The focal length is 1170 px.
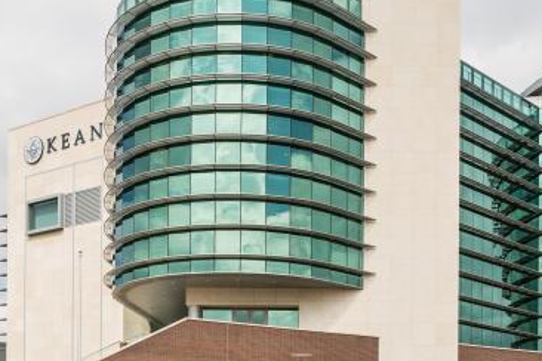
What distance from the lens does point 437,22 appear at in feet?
236

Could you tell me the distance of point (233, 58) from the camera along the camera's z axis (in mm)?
65220

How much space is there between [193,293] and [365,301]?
1028cm

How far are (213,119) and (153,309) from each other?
19.4m

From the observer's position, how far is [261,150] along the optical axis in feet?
213

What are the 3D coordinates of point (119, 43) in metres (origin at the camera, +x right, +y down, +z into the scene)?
(-9.09, -8.21, 69.87)

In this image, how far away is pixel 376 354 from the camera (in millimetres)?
69340

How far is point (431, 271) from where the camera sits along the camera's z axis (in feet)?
232

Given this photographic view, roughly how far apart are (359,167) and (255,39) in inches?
418

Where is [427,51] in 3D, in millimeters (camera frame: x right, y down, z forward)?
(9676, -8026, 71966)

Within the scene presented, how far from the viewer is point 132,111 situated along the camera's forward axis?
6859cm

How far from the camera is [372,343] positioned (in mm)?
69088

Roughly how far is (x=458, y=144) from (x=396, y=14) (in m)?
8.94

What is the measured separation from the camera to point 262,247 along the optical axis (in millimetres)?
64621

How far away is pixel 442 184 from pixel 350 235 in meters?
7.00

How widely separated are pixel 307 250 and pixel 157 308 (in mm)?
16367

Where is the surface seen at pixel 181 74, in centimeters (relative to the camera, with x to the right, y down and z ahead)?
(-504, -596, 6559)

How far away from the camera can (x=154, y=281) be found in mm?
66926
